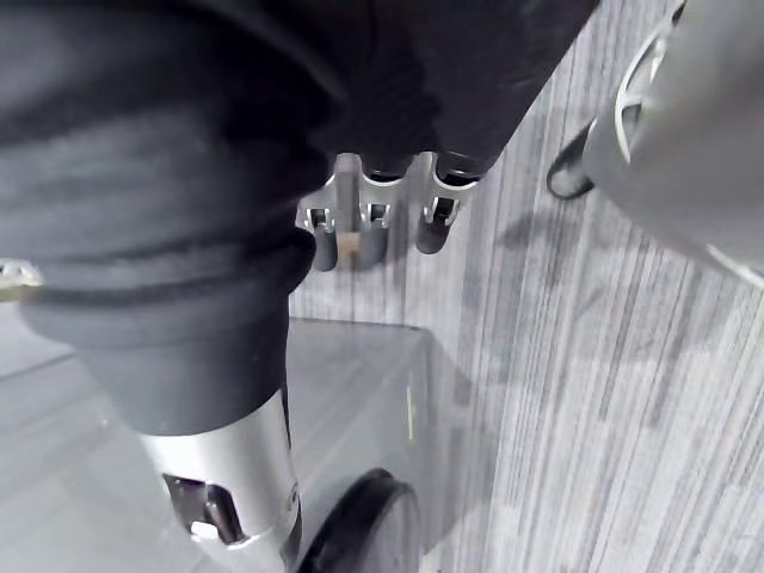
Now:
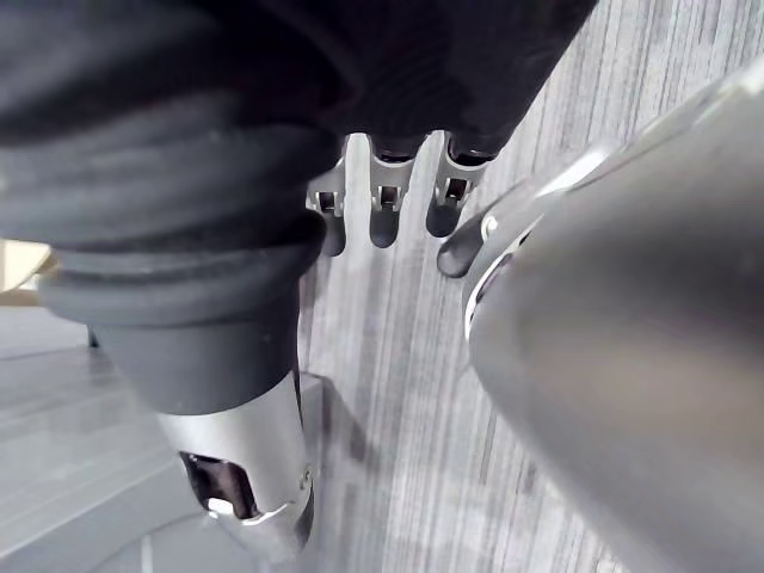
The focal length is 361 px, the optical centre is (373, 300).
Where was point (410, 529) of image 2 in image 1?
[520, 466]
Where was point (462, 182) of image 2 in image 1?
on the gripper
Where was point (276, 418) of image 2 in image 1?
on the gripper
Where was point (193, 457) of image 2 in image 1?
on the gripper
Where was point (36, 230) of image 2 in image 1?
on the gripper
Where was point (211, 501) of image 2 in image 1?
on the gripper
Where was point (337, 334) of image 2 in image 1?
[435, 282]
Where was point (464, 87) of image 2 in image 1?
on the gripper
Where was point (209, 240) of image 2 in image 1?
on the gripper
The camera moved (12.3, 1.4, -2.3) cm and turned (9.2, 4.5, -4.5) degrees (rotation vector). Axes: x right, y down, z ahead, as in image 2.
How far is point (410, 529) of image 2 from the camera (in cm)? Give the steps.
Same point in image 1: (520, 466)
Lens distortion: small
Corrected for the turn = (520, 466) rotated by (-9.2, -4.5, 4.5) degrees = (484, 547)
Shift in x = 484 - 410 = 74 px
Pixels from centre = 484 - 373 = 111 px
Depth = (focal length * move right - pixels from centre * move ahead) / shift = (361 * 12.3 - 111 * (-2.3)) / 74 = (4440.3 - (-255.3)) / 74 = 4695.6 / 74 = 63.5 cm
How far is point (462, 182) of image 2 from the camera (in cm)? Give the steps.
Same point in image 1: it moves with the camera, so can't triangulate
Depth ~ 14.6 cm
